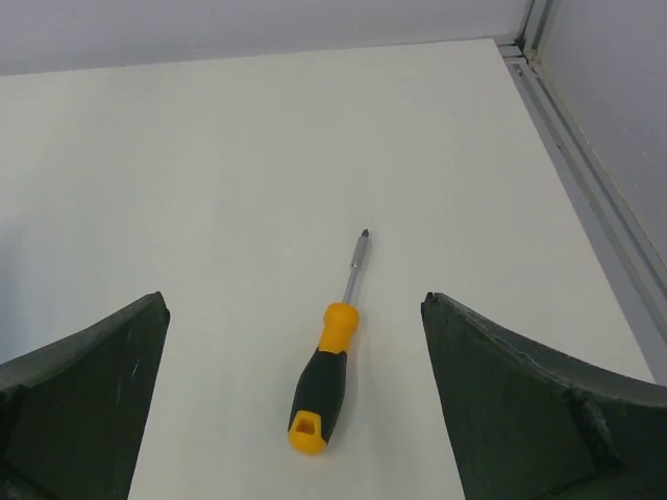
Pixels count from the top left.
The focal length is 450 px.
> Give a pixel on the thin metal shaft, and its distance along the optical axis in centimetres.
(x=352, y=281), 37 centimetres
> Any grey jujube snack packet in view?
Nope
